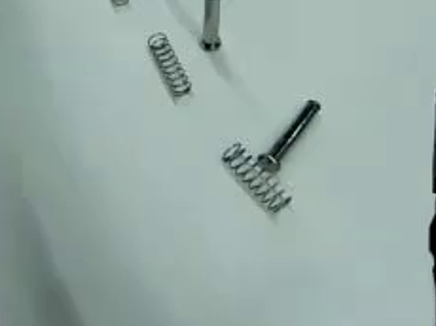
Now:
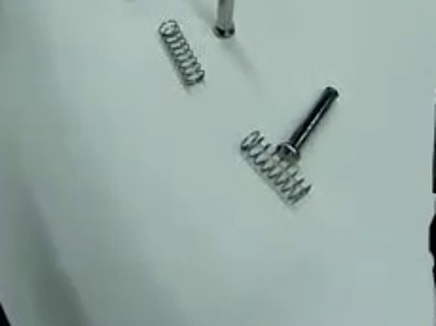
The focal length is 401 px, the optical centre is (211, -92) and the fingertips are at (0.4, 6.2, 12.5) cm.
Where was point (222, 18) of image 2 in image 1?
[208, 32]
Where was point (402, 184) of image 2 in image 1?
[385, 194]
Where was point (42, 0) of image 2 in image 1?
[35, 12]
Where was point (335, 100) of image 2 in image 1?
[317, 112]
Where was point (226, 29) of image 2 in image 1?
[212, 43]
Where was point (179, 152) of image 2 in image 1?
[165, 161]
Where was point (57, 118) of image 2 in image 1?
[50, 126]
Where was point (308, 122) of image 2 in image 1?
[289, 134]
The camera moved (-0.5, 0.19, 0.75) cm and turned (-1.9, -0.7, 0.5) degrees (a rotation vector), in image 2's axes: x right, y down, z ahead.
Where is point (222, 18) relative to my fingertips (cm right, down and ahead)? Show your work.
In image 1: (208, 32)
Lens distortion: small
Corrected for the turn = (208, 32) rotated by (1.9, 0.7, -0.5) degrees = (214, 18)
Disparity in x = 214 - 222 = -8 px, too small to triangulate
Estimated depth ≈ 28.1 cm
Right of the camera ≈ 0.8 cm
Down from the camera ≈ 7.9 cm
From the fingertips = (right, down, depth) - fingertips = (0.8, 7.9, 28.1) - (0.4, 6.2, 12.5) = (0.4, 1.7, 15.6) cm
Between the fingers? no
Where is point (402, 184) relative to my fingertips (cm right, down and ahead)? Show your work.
In image 1: (385, 194)
Lens distortion: too large to triangulate
Estimated depth ≈ 18.1 cm
Right of the camera ≈ 11.7 cm
Down from the camera ≈ 17.0 cm
From the fingertips = (right, down, depth) - fingertips = (11.7, 17.0, 18.1) - (0.4, 6.2, 12.5) = (11.3, 10.8, 5.6) cm
Between the fingers? no
